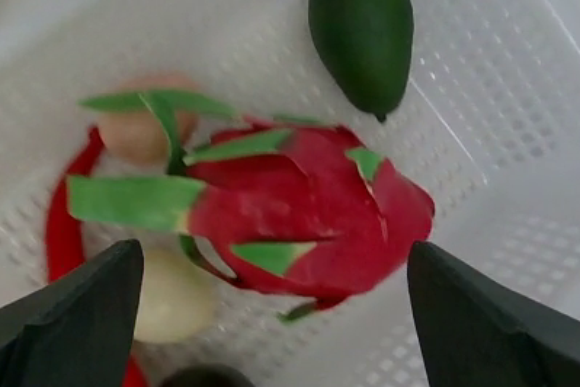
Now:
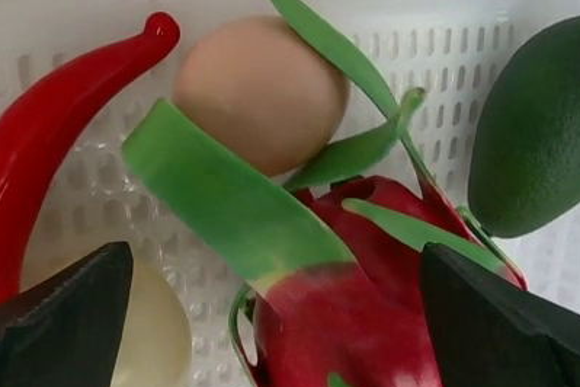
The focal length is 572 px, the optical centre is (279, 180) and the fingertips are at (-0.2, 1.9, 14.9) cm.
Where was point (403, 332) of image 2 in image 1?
[247, 201]
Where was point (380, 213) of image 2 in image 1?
[207, 153]
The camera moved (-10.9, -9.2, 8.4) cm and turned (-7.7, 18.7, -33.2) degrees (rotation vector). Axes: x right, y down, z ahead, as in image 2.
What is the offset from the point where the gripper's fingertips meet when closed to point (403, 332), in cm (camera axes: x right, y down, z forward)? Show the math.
In image 1: (247, 201)
Lens distortion: small
Corrected for the turn = (247, 201) rotated by (7.7, -18.7, 33.2) degrees = (75, 48)
Parallax in x = 75 - 403 = -328 px
Pixels from centre = 75 - 279 = -204 px
Depth = (focal length * move right - pixels from centre * move ahead) / parallax = (572 * (-10.9) - (-204) * 8.4) / (-328) = (-6234.8 - (-1713.6)) / (-328) = -4521.2 / (-328) = 13.8 cm
Right of the camera = (x - centre x) * depth / focal length = (403 - 279) * 13.8 / 572 = 3.0 cm
Down from the camera = (y - centre y) * depth / focal length = (332 - 180) * 13.8 / 572 = 3.7 cm
Offset = (right, down, depth) - fingertips = (3.0, 3.7, 13.8) - (-0.2, 1.9, 14.9) = (3.2, 1.8, -1.1) cm
Between the fingers? maybe
